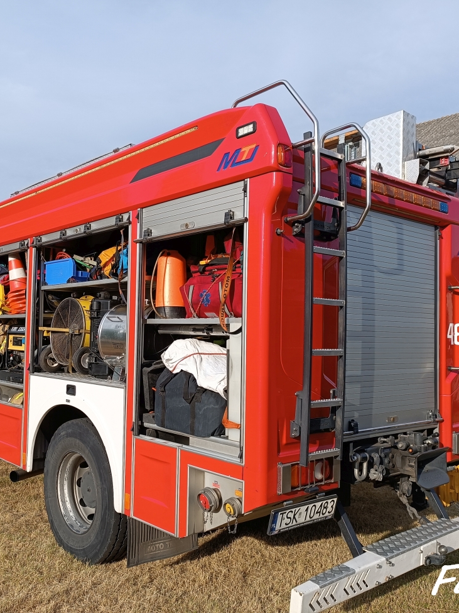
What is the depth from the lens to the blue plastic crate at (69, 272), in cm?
461.7
